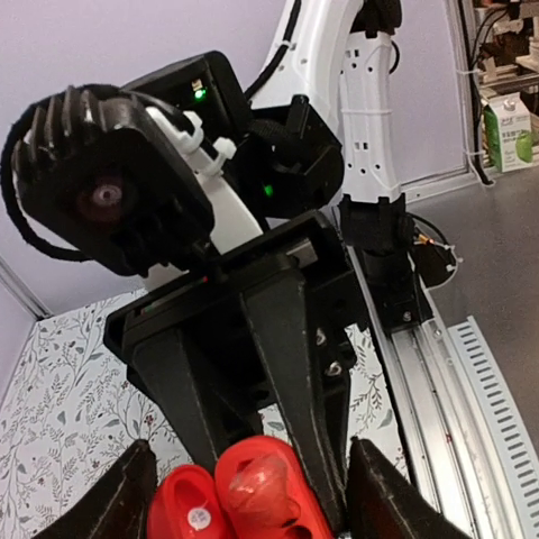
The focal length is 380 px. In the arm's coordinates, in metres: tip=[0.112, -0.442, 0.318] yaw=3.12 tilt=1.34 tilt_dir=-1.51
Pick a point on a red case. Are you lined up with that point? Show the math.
Red case: pixel (311, 522)
Where the gripper would land if lowered straight down: (253, 458)
Gap right in the picture ≈ 0.014 m
Gap up in the picture ≈ -0.020 m
Picture right, in the arm's axes = (cos(yaw), sin(yaw)) = (cos(3.12), sin(3.12)) = (-1.000, 0.022)
Picture up, in the arm's axes = (-sin(yaw), cos(yaw)) = (-0.022, -1.000)
Move = gap right · picture right + gap up · picture up = 0.014 · (-1.000, 0.022) + (-0.020) · (-0.022, -1.000) = (-0.014, 0.020) m
Target = tip + move = (0.112, -0.442) + (-0.014, 0.020) = (0.098, -0.422) m
Length of the move = √((-0.014)² + 0.020²) = 0.024 m
Lined up (within 0.02 m)? 0.024 ≥ 0.02, so no
